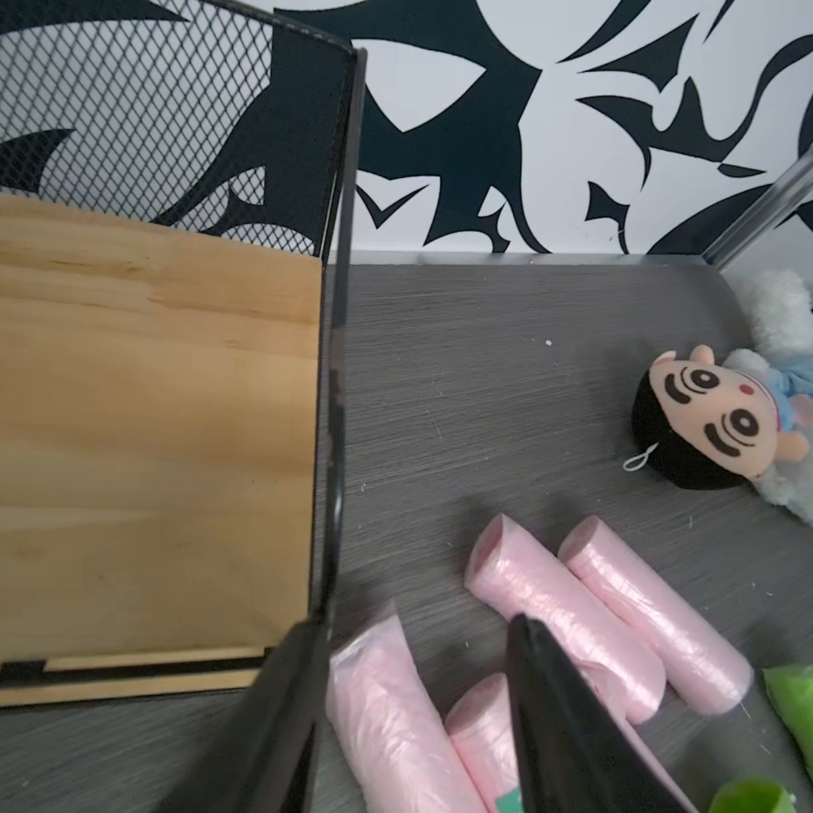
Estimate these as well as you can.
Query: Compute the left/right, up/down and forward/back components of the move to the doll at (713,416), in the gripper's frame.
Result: right by 255 millimetres, down by 103 millimetres, forward by 270 millimetres
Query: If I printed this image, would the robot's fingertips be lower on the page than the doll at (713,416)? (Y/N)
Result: Y
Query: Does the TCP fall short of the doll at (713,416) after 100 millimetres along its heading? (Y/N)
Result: Y
